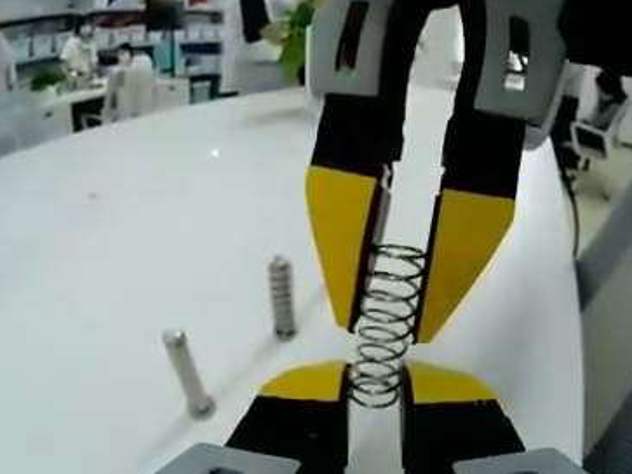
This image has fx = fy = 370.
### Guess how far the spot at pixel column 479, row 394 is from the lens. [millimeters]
The depth is 79 millimeters.

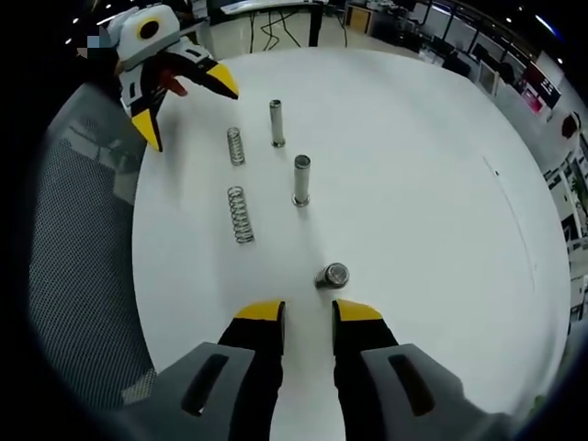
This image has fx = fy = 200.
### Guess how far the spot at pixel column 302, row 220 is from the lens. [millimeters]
The depth is 178 millimeters.

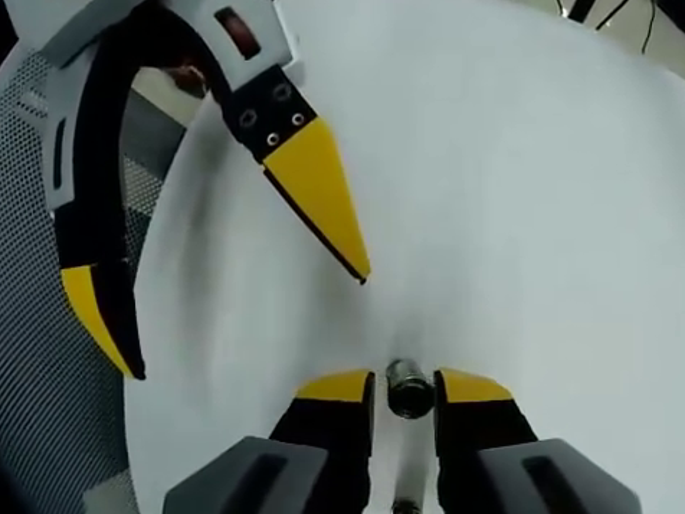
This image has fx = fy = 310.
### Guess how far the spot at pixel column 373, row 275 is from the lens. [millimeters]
The depth is 157 millimeters.

